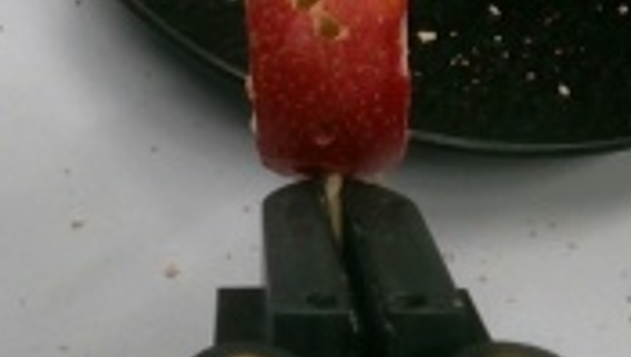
Query: Let me check the distance from the thin wooden skewer at (333, 203) to the point at (120, 81).
[1] 12 cm
[2] 17 cm
[3] 8 cm
Result: 1
Query: What's the depth of the point at (445, 297) in this frame?
[1] 8 cm
[2] 1 cm
[3] 4 cm
[4] 2 cm
Result: 1
Query: What's the z-distance of the thin wooden skewer at (333, 203) from the camera?
[1] 7 cm
[2] 3 cm
[3] 10 cm
[4] 4 cm
Result: 3
Query: Give the depth of the point at (59, 239) relative to the camera.
[1] 17 cm
[2] 36 cm
Result: 1
Query: The point at (236, 337) is less than 5 cm from camera, true?
[1] Yes
[2] No
Result: 2
